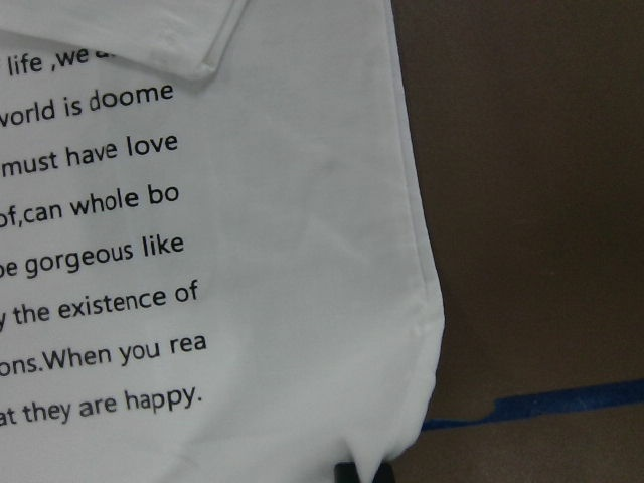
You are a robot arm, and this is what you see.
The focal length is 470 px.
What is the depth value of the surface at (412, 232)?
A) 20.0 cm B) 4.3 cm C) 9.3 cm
A) 20.0 cm

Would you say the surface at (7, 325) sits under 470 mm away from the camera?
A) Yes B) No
A) Yes

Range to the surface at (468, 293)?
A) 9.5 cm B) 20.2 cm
B) 20.2 cm

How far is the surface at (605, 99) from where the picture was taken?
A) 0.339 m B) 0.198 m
B) 0.198 m

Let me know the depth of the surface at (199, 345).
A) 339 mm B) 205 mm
B) 205 mm

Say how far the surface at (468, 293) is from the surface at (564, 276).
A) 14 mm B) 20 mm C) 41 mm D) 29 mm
C) 41 mm

